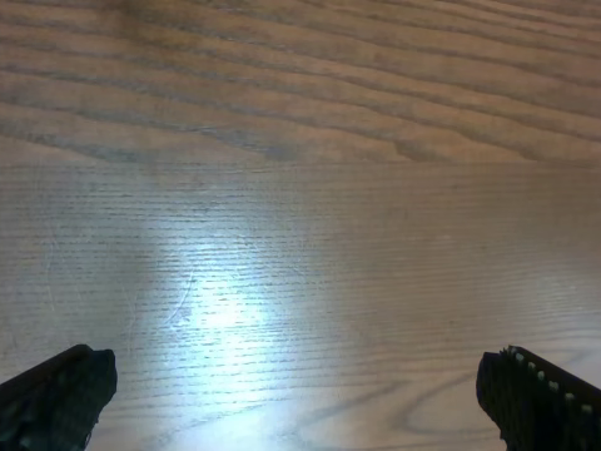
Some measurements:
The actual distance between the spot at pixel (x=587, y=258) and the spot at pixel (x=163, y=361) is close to 13.1 inches.
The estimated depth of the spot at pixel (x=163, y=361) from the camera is 10.3 inches.
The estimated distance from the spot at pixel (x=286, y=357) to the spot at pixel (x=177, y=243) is 4.5 inches.
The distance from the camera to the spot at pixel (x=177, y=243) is 9.2 inches.
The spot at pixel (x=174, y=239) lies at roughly 9.2 inches from the camera.
